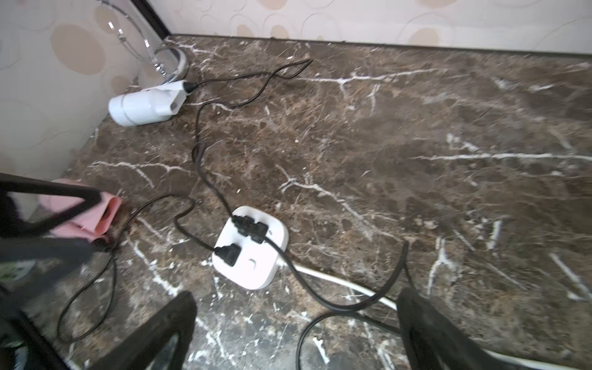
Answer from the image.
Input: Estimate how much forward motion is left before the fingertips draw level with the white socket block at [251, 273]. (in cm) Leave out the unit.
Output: 14
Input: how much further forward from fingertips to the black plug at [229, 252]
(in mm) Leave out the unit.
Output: 160
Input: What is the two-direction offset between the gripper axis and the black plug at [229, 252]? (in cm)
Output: 10 left; 12 down
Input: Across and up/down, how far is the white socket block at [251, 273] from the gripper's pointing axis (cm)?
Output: 6 left; 14 down
